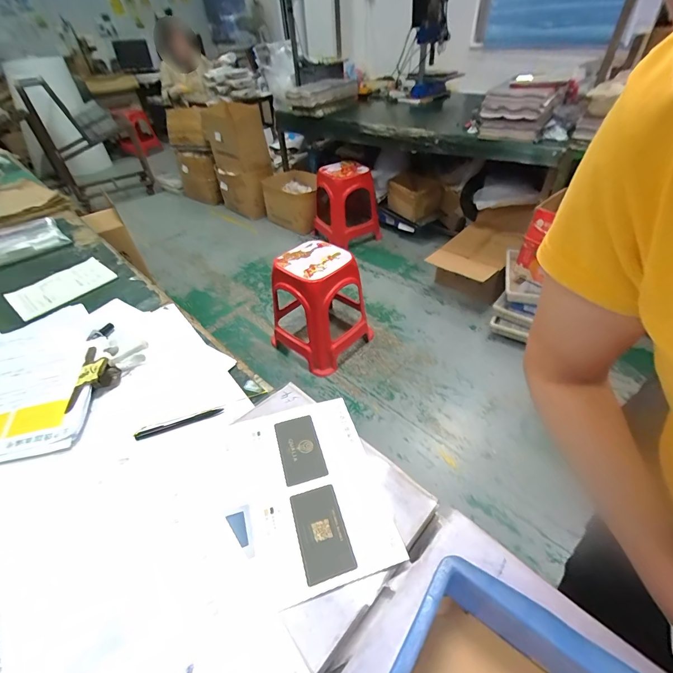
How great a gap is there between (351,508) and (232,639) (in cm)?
15.2

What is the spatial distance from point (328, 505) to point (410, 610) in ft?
0.393

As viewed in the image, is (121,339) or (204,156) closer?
(121,339)

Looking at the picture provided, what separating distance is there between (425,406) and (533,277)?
752 mm

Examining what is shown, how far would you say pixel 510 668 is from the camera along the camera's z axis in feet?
0.875

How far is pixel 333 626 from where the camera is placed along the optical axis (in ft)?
0.999

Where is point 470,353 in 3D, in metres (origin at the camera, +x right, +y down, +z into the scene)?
(0.636, 0.081, 1.638)

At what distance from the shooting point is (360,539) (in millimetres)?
355

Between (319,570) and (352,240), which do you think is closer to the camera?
(319,570)

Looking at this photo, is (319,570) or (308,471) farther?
(308,471)

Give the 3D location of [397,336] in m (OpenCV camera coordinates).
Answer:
(0.313, 0.001, 1.776)

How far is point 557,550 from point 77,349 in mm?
1427

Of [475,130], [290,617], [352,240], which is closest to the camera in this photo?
[290,617]

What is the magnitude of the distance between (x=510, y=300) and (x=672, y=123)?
5.244 ft

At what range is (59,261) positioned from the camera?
92.9 centimetres

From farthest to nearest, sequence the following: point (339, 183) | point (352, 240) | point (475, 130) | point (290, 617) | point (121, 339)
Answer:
1. point (352, 240)
2. point (339, 183)
3. point (475, 130)
4. point (121, 339)
5. point (290, 617)

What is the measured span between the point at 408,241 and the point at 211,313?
4.553 ft

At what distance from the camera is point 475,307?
191.1 cm

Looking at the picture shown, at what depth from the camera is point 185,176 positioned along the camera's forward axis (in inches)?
93.52

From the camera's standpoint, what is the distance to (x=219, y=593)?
12.66 inches

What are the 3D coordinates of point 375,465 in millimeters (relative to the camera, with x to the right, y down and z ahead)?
(47, 155, 413)

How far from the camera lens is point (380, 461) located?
419mm

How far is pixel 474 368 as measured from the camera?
5.172 ft
